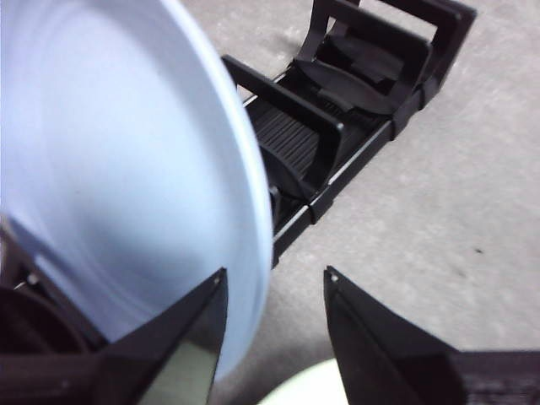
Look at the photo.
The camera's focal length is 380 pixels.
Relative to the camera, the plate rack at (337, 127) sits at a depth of 234 mm.
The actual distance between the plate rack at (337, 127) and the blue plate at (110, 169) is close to 131 mm.
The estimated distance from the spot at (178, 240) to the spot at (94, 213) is 61 mm.
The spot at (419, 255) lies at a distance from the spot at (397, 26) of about 173 mm.
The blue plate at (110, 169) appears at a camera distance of 189 mm.
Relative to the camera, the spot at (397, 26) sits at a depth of 294 mm.
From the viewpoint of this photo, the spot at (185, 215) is 169 mm away.
